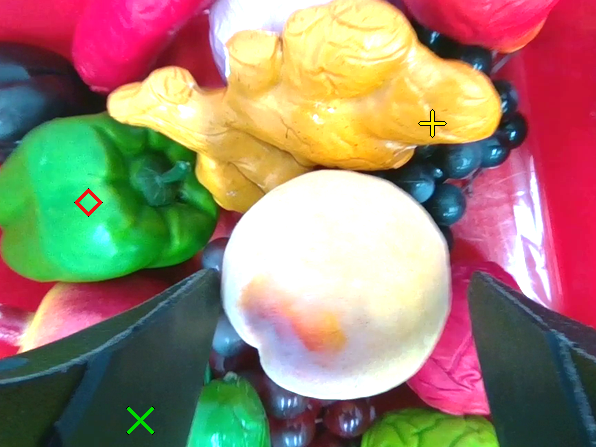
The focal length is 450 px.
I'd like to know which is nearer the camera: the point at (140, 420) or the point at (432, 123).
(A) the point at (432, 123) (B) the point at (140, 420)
(B) the point at (140, 420)
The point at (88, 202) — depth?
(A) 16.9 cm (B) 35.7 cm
(A) 16.9 cm
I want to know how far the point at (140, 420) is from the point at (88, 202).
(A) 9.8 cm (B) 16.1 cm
(A) 9.8 cm
